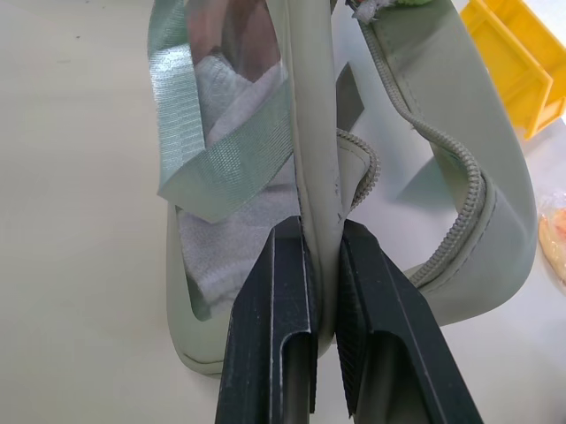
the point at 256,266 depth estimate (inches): 2.6
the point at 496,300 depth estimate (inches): 3.6
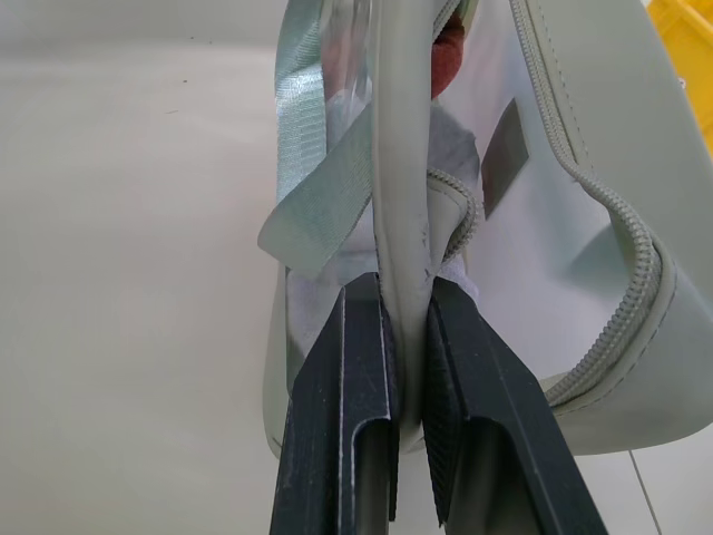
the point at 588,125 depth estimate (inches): 4.0
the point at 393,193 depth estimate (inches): 2.9
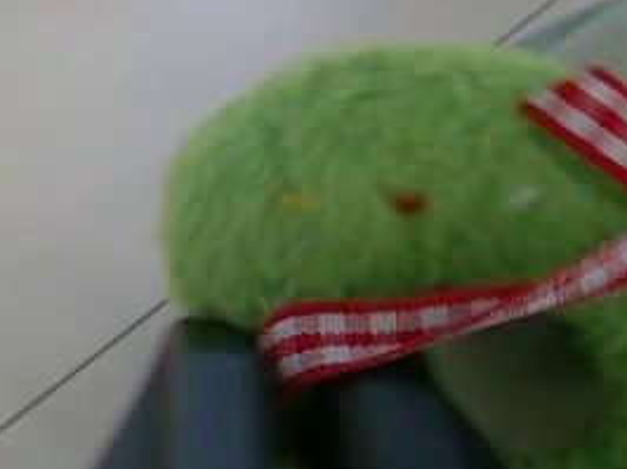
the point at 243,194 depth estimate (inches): 3.3
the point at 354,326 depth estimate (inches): 3.2
